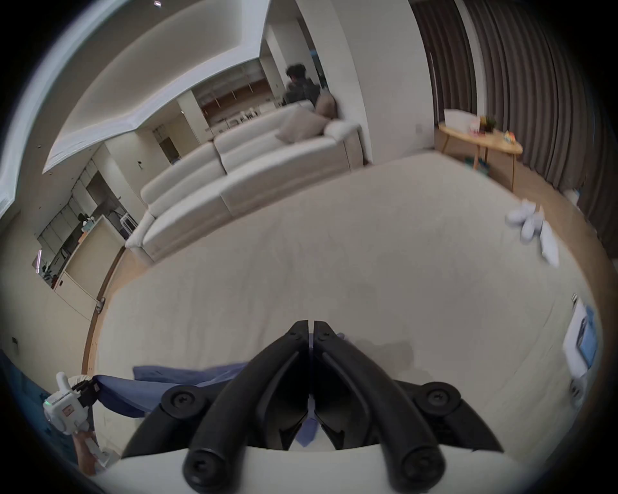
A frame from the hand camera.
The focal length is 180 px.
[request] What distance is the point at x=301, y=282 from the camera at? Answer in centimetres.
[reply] Roughly 38.8 centimetres
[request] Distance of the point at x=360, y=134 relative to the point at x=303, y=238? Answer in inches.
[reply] Roughly 53.3 inches
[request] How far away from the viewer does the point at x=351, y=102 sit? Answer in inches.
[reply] Roughly 46.4 inches
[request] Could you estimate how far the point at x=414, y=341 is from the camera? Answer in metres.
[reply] Roughly 0.237 metres
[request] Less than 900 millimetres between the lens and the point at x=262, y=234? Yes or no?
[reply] Yes
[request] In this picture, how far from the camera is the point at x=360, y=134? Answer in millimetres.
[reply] Roughly 1341 millimetres
